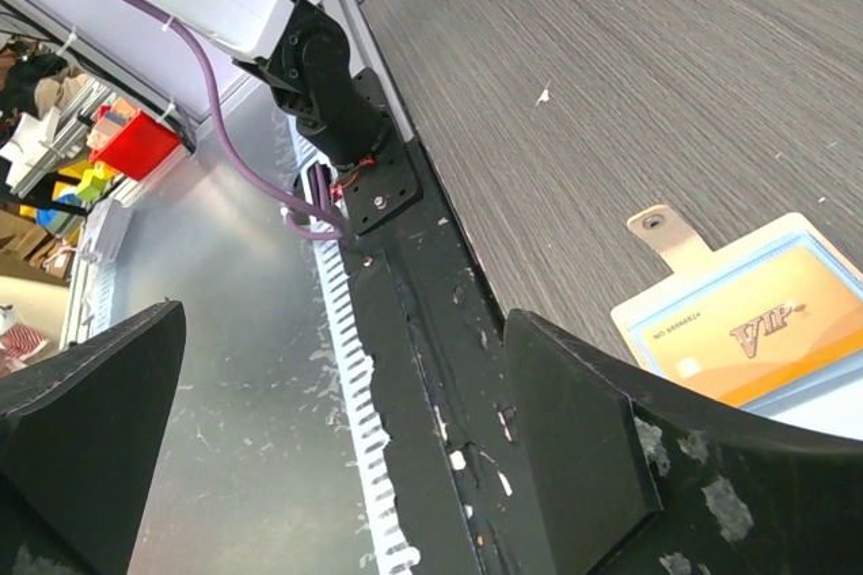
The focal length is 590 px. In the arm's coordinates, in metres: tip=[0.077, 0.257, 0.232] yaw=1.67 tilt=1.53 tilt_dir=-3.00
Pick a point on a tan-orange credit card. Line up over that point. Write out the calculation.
Tan-orange credit card: pixel (784, 320)
Spot straight below the gripper: (630, 490)
Offset right in the picture: about 0.089 m
Offset up in the picture: about 0.058 m
Picture right, in the arm's axes = (cos(yaw), sin(yaw)) = (cos(1.67), sin(1.67)) = (-0.099, 0.995)
Picture up, in the arm's axes = (-sin(yaw), cos(yaw)) = (-0.995, -0.099)
Move = offset right * picture right + offset up * picture up = 0.089 * (-0.099, 0.995) + 0.058 * (-0.995, -0.099) = (-0.067, 0.083) m
Goal = tip + move = (0.077, 0.257) + (-0.067, 0.083) = (0.010, 0.340) m
Distance to move = sqrt((-0.067)^2 + 0.083^2) = 0.107 m
Lined up to begin with (within 0.02 m)? 0.107 >= 0.02, so no
